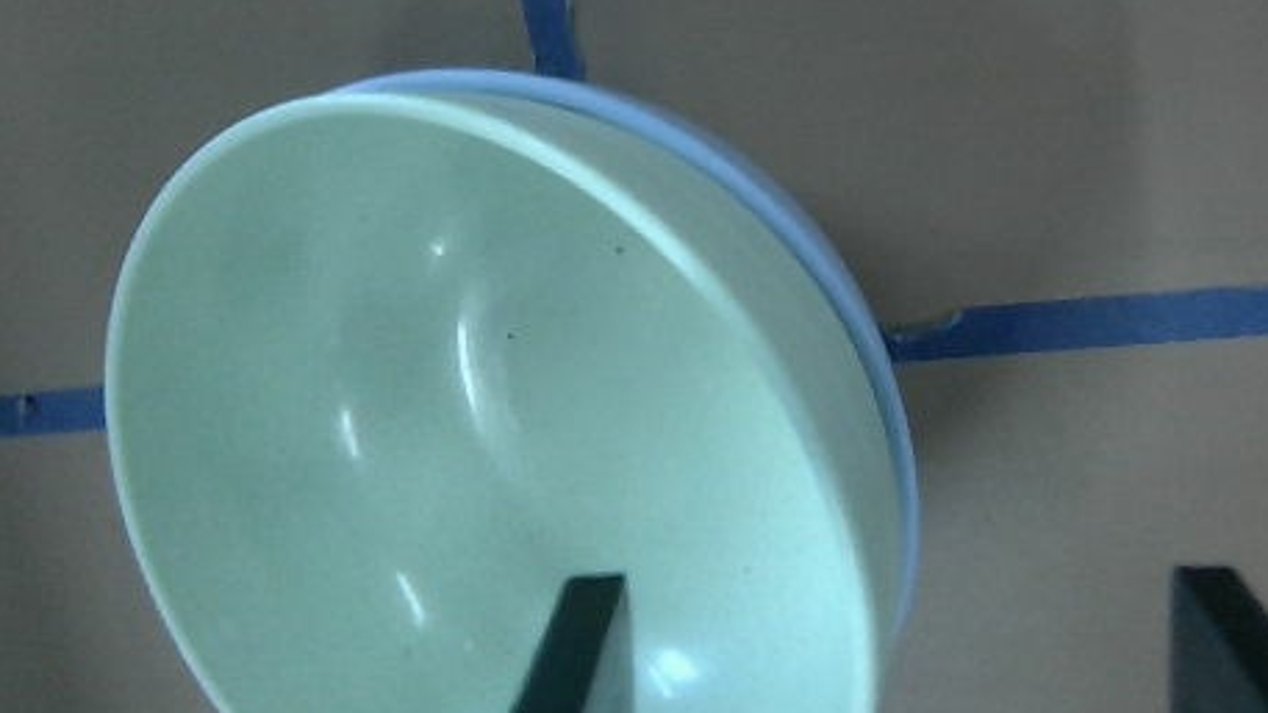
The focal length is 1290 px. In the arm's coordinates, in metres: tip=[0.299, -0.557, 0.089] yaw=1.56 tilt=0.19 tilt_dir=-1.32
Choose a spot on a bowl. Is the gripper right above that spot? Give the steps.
Bowl: pixel (467, 339)
Going straight down, the gripper lands at: (949, 392)
Gap right in the image: about -0.092 m
Gap up in the image: about 0.011 m
Image right, in the arm's axes = (cos(yaw), sin(yaw)) = (cos(1.56), sin(1.56)) = (0.011, 1.000)
Image up, in the arm's axes = (-sin(yaw), cos(yaw)) = (-1.000, 0.011)
Move = gap right * image right + gap up * image up = -0.092 * (0.011, 1.000) + 0.011 * (-1.000, 0.011) = (-0.012, -0.092) m
New position = tip + move = (0.299, -0.557) + (-0.012, -0.092) = (0.287, -0.649) m
Length of the move = sqrt((-0.012)^2 + (-0.092)^2) = 0.093 m
Lined up (within 0.02 m)? 0.093 >= 0.02, so no
